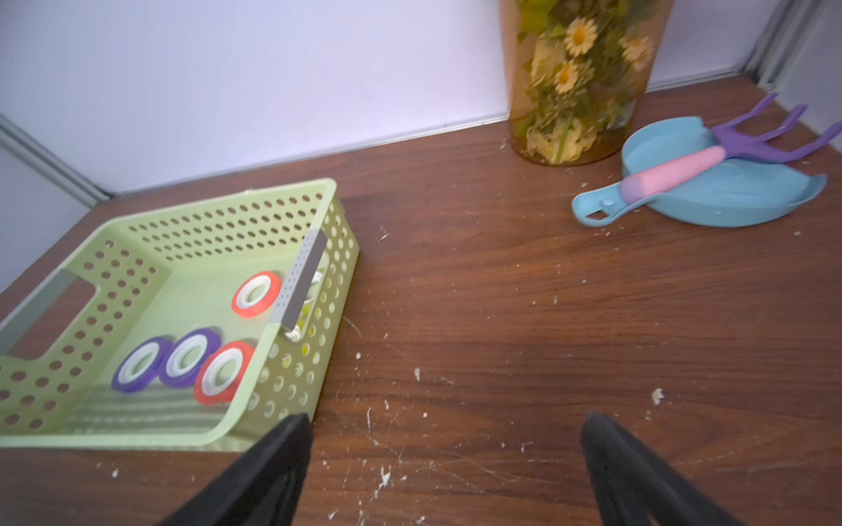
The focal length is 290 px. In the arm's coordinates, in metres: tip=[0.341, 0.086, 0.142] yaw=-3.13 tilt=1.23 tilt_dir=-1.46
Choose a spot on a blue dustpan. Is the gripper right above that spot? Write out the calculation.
Blue dustpan: pixel (743, 192)
Spot straight below the gripper: (494, 496)
Gap right in the image ~ 0.248 m
Gap up in the image ~ 0.201 m
Image right, in the arm's axes = (cos(yaw), sin(yaw)) = (cos(-3.13), sin(-3.13)) = (-1.000, -0.012)
Image up, in the arm's axes = (-sin(yaw), cos(yaw)) = (0.012, -1.000)
Move = gap right * image right + gap up * image up = 0.248 * (-1.000, -0.012) + 0.201 * (0.012, -1.000) = (-0.246, -0.204) m
Target = tip + move = (0.341, 0.086) + (-0.246, -0.204) = (0.095, -0.118) m
Distance to move = sqrt((-0.246)**2 + (-0.204)**2) = 0.320 m
Lined up (within 0.02 m)? 0.320 >= 0.02, so no
